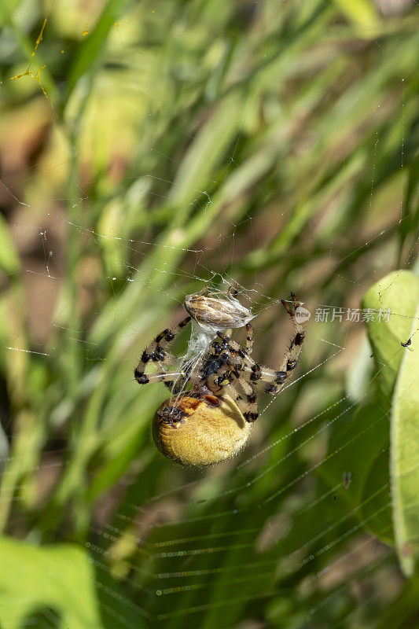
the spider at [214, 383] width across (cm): 1.9
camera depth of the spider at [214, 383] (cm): 9.1
